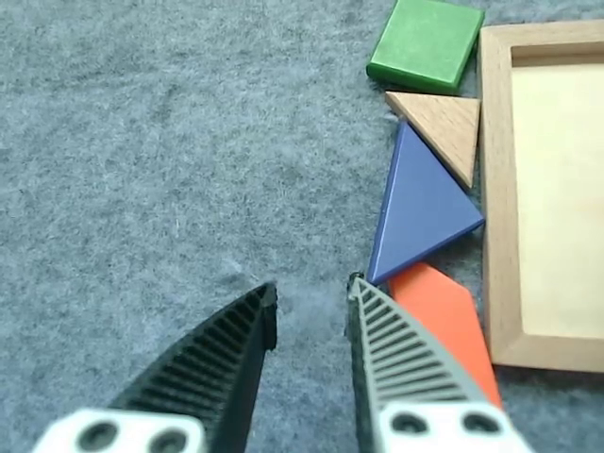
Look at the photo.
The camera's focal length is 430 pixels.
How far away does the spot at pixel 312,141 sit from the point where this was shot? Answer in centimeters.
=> 16.9cm.
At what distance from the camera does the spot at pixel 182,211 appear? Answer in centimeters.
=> 17.3cm.
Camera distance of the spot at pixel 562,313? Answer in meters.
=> 0.137m.
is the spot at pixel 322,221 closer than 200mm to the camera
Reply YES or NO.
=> YES.
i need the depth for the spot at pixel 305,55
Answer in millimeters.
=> 180mm.
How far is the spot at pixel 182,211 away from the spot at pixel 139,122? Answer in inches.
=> 2.0in.
